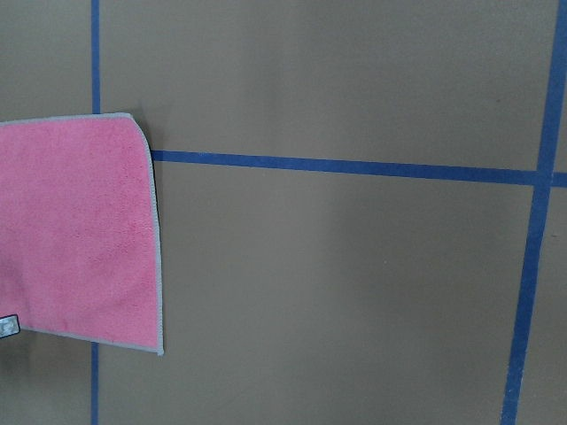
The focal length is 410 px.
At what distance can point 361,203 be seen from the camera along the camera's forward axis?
333mm

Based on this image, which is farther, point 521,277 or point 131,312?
point 131,312

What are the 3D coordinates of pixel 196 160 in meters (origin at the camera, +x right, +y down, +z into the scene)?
(-0.082, -0.047, 0.382)

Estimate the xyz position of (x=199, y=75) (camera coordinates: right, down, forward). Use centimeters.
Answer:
(-7.6, -12.3, 37.2)

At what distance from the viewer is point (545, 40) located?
0.279 meters

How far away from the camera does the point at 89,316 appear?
17.35 inches

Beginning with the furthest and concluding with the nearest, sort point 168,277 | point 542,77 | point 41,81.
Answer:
1. point 41,81
2. point 168,277
3. point 542,77

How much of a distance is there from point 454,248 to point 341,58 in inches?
6.83

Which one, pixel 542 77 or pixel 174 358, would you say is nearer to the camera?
pixel 542 77

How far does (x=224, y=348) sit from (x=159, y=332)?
0.072 metres

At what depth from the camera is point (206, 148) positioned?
0.377 metres

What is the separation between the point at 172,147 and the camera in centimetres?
39.0

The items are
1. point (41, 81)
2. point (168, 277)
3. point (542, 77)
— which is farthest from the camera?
point (41, 81)

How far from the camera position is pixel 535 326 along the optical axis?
0.298 metres

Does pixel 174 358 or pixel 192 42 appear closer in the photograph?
pixel 192 42

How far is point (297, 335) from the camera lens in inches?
14.32

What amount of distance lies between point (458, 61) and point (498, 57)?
2.6 cm

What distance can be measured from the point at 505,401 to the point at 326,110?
266 millimetres

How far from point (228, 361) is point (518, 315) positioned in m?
0.253

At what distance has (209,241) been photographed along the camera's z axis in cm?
38.6

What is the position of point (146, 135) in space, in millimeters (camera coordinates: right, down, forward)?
(-134, -74, 399)

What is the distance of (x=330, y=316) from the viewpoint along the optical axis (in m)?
0.351

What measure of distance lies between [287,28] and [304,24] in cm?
1.5
